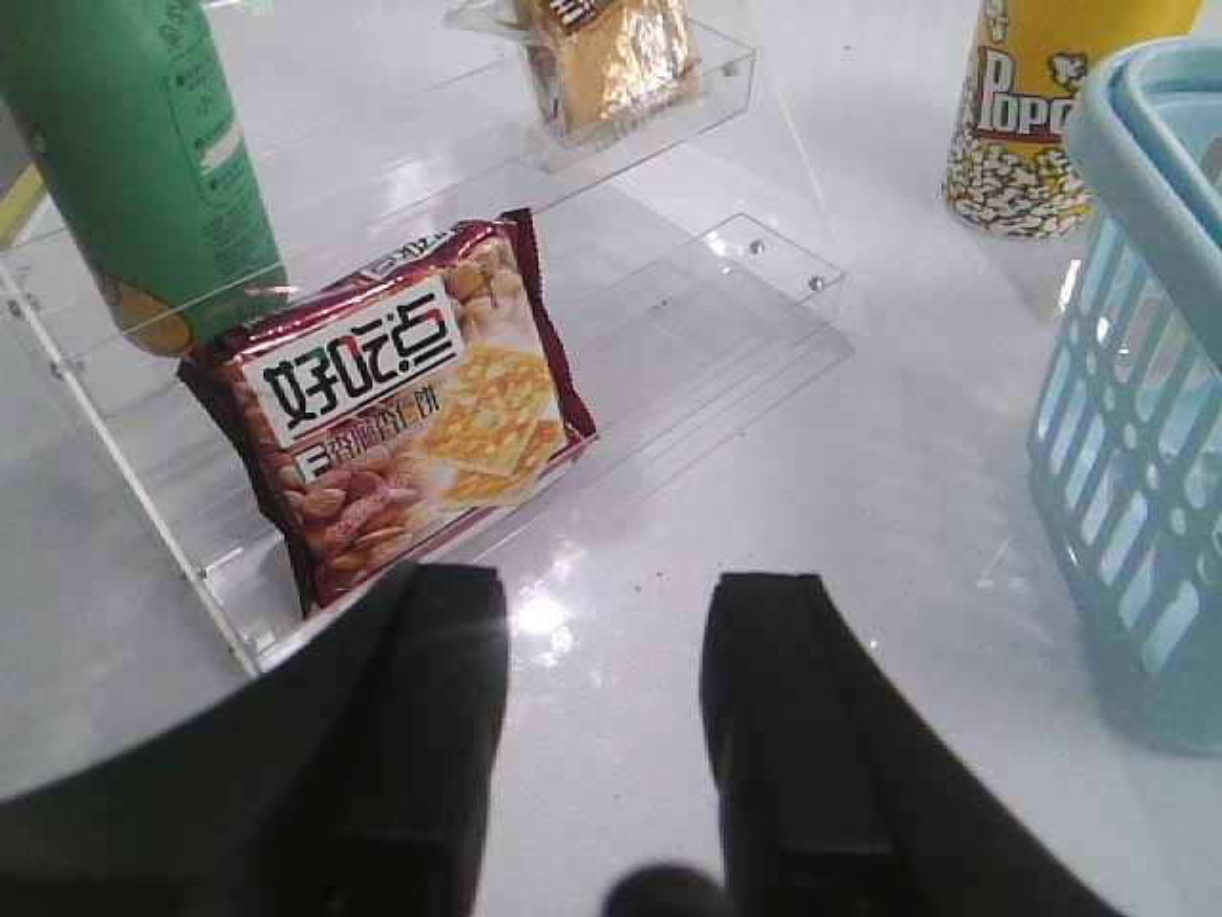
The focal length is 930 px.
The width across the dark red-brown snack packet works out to 13.6 centimeters.
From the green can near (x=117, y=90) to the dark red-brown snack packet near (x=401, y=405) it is 14.0 centimeters.
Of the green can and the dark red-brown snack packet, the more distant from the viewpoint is the dark red-brown snack packet.
